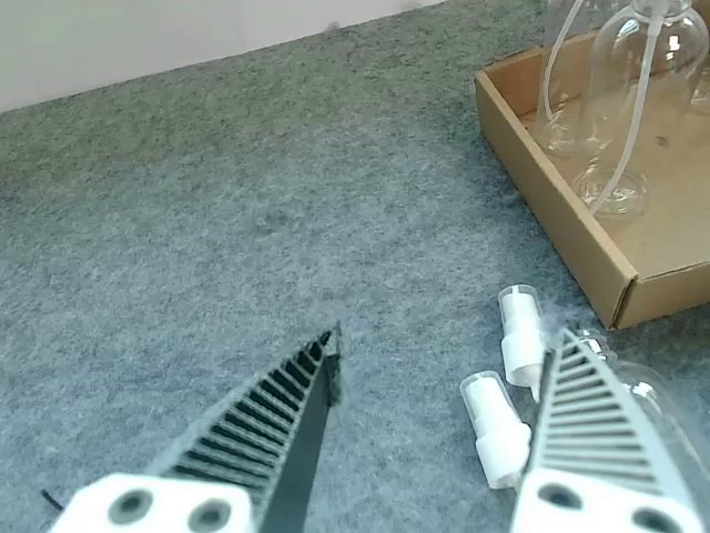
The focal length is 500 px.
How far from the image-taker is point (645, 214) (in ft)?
0.82

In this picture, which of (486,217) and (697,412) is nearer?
(697,412)

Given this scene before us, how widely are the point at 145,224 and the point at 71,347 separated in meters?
0.09

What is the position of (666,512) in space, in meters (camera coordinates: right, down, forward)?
(0.043, 0.034, 0.069)

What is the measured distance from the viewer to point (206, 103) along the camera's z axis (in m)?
0.40

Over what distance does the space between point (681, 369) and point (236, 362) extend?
200 millimetres

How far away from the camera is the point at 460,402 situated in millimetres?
218

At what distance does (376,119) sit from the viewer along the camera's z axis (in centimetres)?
33.9

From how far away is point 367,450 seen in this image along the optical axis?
0.707 feet

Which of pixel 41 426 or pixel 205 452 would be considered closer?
pixel 205 452

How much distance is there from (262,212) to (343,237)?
0.196 feet

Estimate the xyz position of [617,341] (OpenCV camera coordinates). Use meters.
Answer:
(0.114, 0.033, 0.218)

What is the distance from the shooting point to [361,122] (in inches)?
13.41

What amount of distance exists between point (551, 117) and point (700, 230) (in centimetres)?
10.2

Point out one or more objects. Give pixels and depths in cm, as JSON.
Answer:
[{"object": "box", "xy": [555, 217], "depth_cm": 23.4}]

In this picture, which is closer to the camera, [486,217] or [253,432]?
[253,432]

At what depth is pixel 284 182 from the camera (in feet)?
1.06

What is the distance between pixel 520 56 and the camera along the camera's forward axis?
27.7 centimetres
